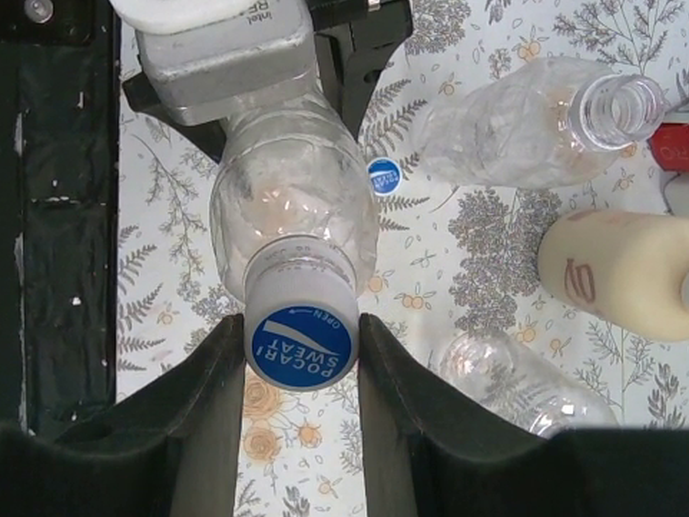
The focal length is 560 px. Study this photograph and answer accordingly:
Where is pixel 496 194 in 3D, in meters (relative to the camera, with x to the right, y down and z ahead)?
(0.116, -0.050, 0.441)

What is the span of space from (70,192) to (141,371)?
0.478ft

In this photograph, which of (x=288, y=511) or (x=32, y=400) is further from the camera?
(x=288, y=511)

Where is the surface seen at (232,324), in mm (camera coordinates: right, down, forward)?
(-27, 16, 132)

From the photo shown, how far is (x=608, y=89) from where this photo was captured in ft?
0.75

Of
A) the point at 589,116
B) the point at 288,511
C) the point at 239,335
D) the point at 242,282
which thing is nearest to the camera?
the point at 239,335

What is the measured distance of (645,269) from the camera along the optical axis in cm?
33.4

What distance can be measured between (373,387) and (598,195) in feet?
1.35

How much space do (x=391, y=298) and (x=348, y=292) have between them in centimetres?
30.1

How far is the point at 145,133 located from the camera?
402mm

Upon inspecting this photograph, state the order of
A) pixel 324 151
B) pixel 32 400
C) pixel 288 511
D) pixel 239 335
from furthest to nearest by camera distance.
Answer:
1. pixel 288 511
2. pixel 32 400
3. pixel 324 151
4. pixel 239 335

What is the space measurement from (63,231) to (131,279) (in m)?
0.06

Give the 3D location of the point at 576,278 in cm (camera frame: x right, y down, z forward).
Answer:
(15.6, 1.4, 38.9)

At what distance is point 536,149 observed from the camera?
0.890 feet

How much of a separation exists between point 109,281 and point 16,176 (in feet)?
0.33

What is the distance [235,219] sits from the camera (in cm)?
17.1

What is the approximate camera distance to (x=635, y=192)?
45.5 centimetres

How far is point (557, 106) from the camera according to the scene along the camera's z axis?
254 millimetres

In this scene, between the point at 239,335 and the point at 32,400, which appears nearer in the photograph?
the point at 239,335

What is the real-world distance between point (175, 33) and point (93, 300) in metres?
0.34

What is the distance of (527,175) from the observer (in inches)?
11.45

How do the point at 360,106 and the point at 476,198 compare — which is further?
the point at 476,198

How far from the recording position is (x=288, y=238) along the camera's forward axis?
0.16m
